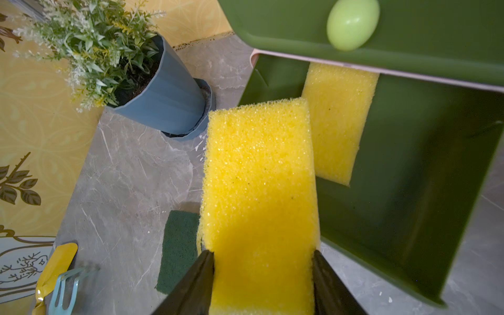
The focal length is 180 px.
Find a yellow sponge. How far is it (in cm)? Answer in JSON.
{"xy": [260, 213], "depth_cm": 9.0}
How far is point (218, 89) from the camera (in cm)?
37.7
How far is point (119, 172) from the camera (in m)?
0.400
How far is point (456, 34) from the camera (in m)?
0.081
